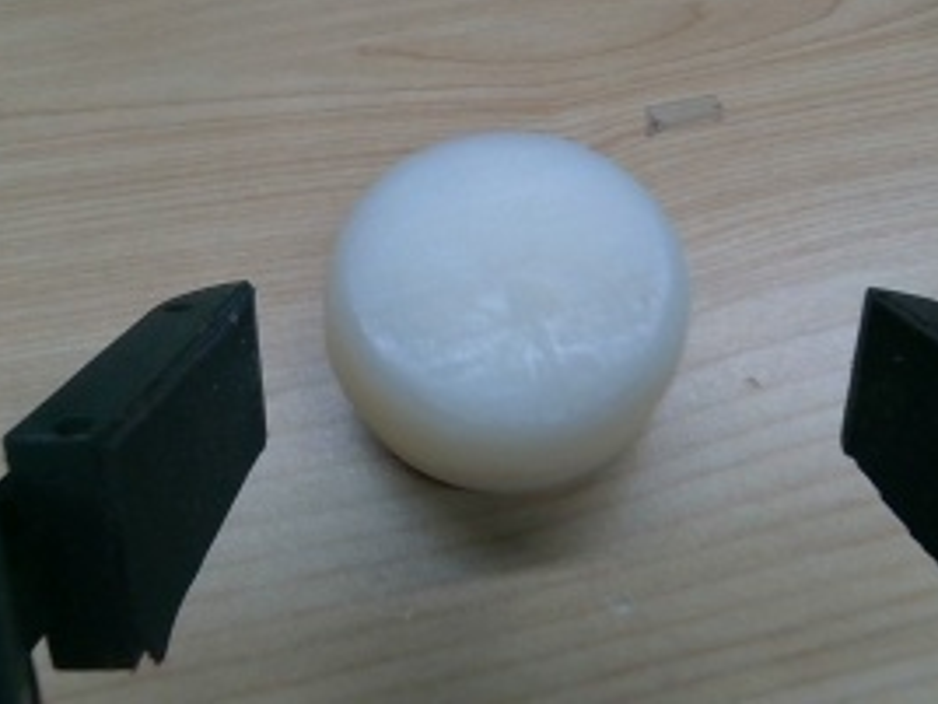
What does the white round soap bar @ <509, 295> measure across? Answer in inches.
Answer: 2.4
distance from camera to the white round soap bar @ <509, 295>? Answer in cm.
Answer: 12.4
